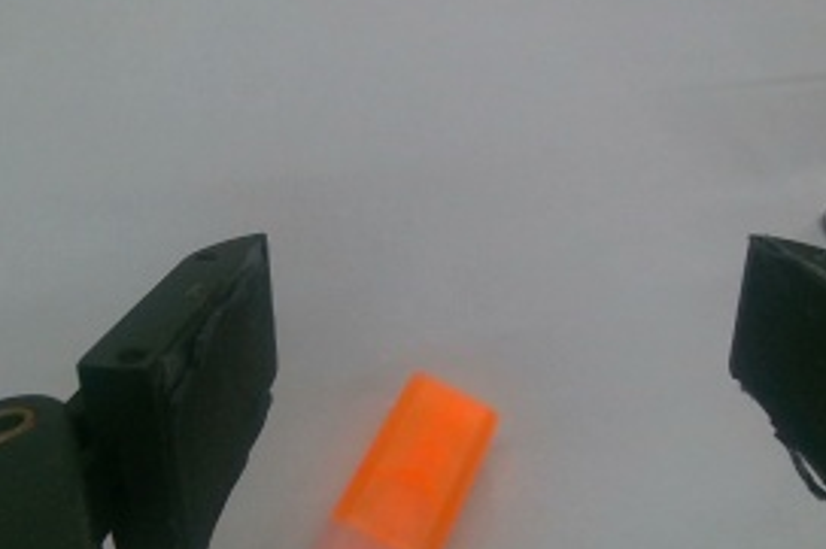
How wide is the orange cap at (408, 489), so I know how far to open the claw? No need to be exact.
Around 2 centimeters.
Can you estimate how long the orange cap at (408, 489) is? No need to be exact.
Around 4 centimeters.
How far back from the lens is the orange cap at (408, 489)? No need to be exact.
Around 14 centimeters.
